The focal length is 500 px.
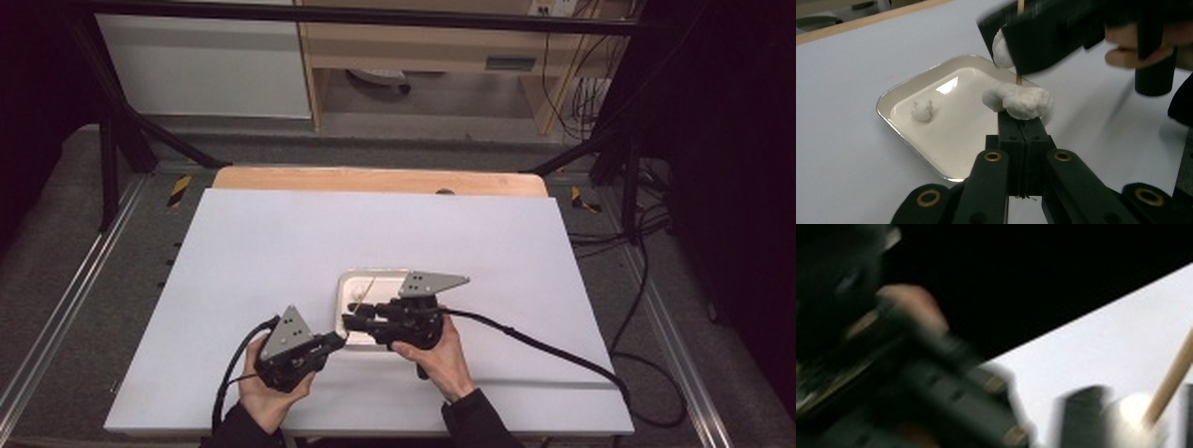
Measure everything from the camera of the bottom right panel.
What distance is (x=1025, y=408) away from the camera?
1.262ft

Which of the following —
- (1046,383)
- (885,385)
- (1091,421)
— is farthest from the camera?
(1046,383)

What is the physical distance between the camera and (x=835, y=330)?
157mm

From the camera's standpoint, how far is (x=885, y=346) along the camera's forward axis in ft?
0.534

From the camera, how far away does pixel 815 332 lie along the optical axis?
0.493 feet

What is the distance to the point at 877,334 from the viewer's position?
0.165m

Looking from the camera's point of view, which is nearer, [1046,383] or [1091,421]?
[1091,421]

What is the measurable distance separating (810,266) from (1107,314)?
0.362 m

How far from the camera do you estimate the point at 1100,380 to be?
0.369m

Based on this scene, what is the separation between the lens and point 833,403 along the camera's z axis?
0.152m

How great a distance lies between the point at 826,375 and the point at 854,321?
0.061 ft

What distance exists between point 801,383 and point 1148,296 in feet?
1.194

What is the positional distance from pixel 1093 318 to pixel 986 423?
336mm

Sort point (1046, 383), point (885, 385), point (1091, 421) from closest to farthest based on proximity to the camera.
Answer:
point (1091, 421) → point (885, 385) → point (1046, 383)

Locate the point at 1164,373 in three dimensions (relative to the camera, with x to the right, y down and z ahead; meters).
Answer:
(0.120, 0.026, 0.337)

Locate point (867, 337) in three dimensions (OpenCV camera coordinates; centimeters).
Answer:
(-3.7, 0.1, 16.4)

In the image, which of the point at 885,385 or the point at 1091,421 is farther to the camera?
the point at 885,385

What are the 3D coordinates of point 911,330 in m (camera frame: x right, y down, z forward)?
(-0.025, -0.001, 0.169)

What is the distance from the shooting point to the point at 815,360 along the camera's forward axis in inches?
6.17

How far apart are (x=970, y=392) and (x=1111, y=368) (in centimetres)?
23.8

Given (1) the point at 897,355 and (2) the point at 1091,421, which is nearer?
(2) the point at 1091,421

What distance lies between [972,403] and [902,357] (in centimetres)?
2.9

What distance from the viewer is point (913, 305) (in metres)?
0.180
